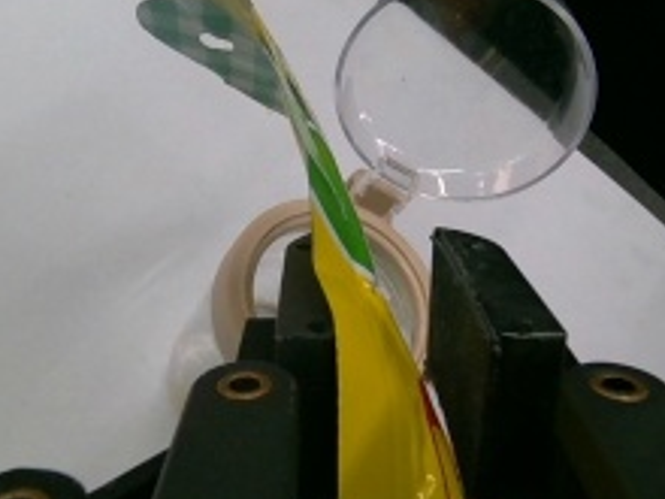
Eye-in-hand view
Query: How much further from the lens than the glossy yellow foil packet near column 394, row 443 is the spot at column 155, row 234?
Result: Approximately 22.8 centimeters.
Query: How far away from the viewer does the spot at column 518, row 158 sit?
Result: Approximately 22.2 centimeters.
Query: Depth to the spot at column 249, row 110, please.
Result: Approximately 36.0 centimeters.
